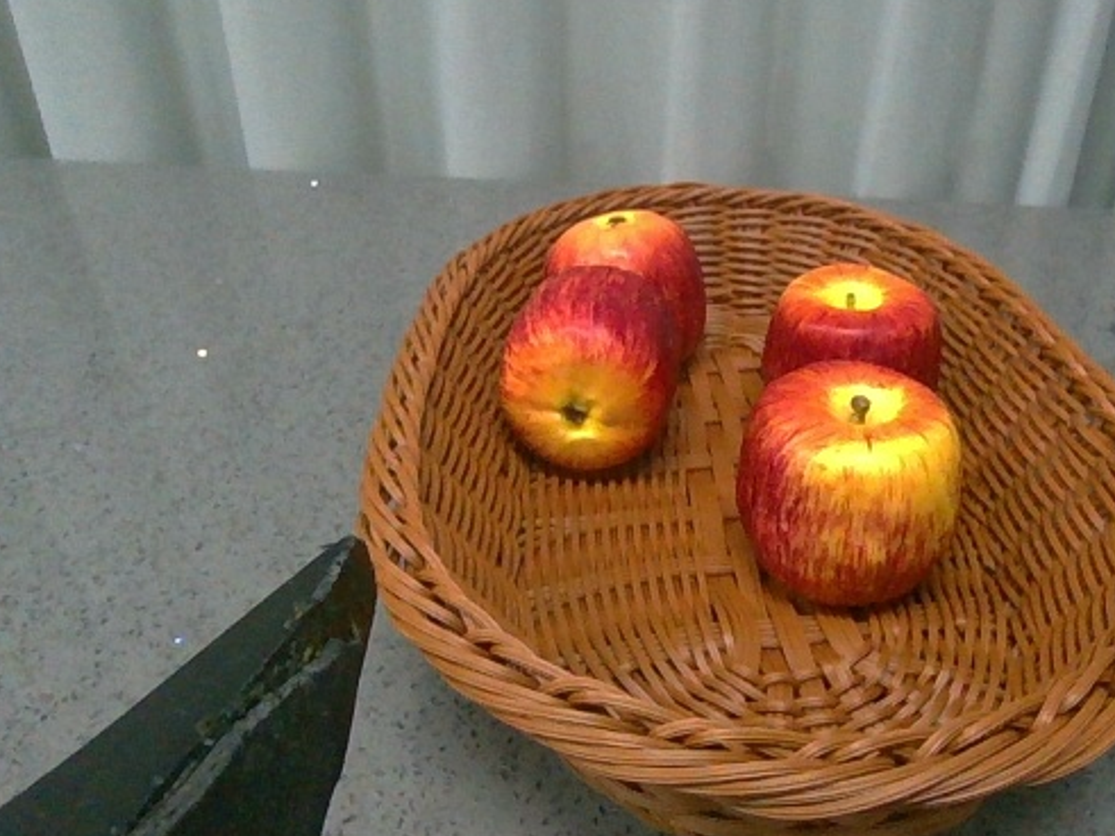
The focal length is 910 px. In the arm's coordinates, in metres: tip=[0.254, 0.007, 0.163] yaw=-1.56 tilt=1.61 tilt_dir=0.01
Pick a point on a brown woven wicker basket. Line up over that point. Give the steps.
Brown woven wicker basket: pixel (963, 721)
Spot straight below the gripper: below the picture
Offset right in the picture: about 0.055 m
Offset up in the picture: about 0.045 m
Picture right, in the arm's axes = (cos(yaw), sin(yaw)) = (cos(-1.56), sin(-1.56)) = (0.011, -1.000)
Picture up, in the arm's axes = (-sin(yaw), cos(yaw)) = (1.000, 0.011)
Move = offset right * picture right + offset up * picture up = 0.055 * (0.011, -1.000) + 0.045 * (1.000, 0.011) = (0.046, -0.055) m
Goal = tip + move = (0.254, 0.007) + (0.046, -0.055) = (0.300, -0.048) m
Length of the move = sqrt(0.046^2 + (-0.055)^2) = 0.072 m
Lined up before the move (within 0.02 m)? 0.072 >= 0.02, so no
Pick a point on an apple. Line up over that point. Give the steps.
Apple: pixel (848, 473)
Spot straight below the gripper: below the picture
Offset right in the picture: about 0.047 m
Offset up in the picture: about 0.128 m
Picture right, in the arm's axes = (cos(yaw), sin(yaw)) = (cos(-1.56), sin(-1.56)) = (0.011, -1.000)
Picture up, in the arm's axes = (-sin(yaw), cos(yaw)) = (1.000, 0.011)
Move = offset right * picture right + offset up * picture up = 0.047 * (0.011, -1.000) + 0.128 * (1.000, 0.011) = (0.129, -0.046) m
Goal = tip + move = (0.254, 0.007) + (0.129, -0.046) = (0.383, -0.039) m
Length of the move = sqrt(0.129^2 + (-0.046)^2) = 0.137 m
Lined up before the move (within 0.02 m)? 0.137 >= 0.02, so no
